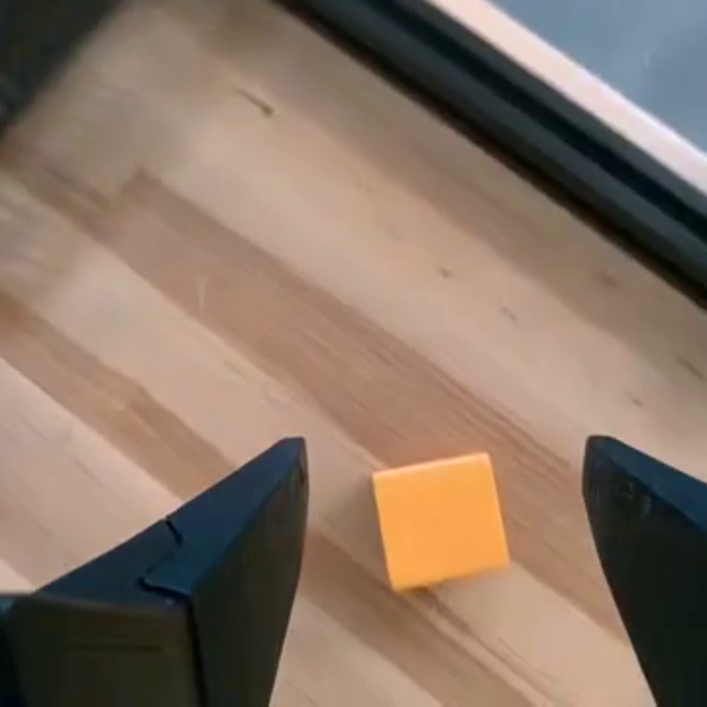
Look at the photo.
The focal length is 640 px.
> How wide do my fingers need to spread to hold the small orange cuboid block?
1.2 in
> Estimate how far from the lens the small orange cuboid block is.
6.3 in
